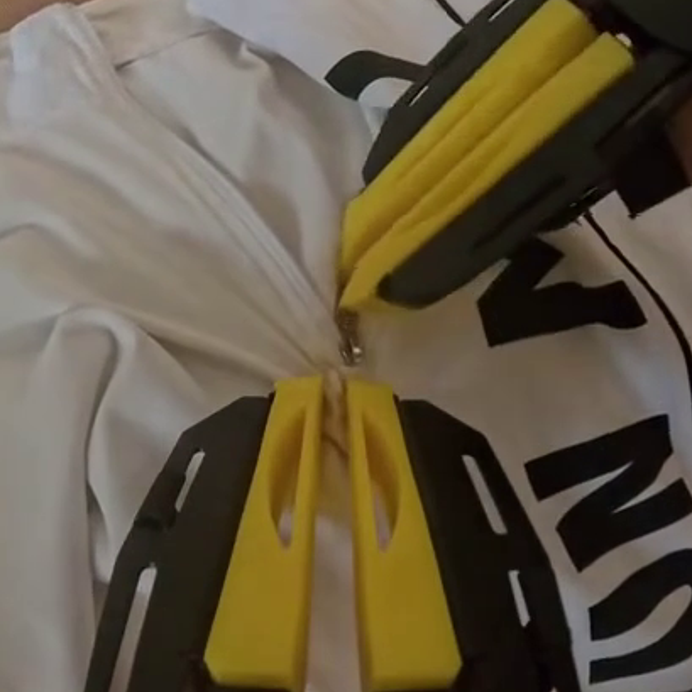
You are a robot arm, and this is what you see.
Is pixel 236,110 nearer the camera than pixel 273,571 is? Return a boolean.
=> False
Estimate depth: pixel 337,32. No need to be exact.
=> Approximately 21 cm
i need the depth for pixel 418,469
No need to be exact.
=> Approximately 9 cm
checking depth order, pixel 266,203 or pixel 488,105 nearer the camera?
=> Pixel 488,105
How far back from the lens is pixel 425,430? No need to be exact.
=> Approximately 10 cm
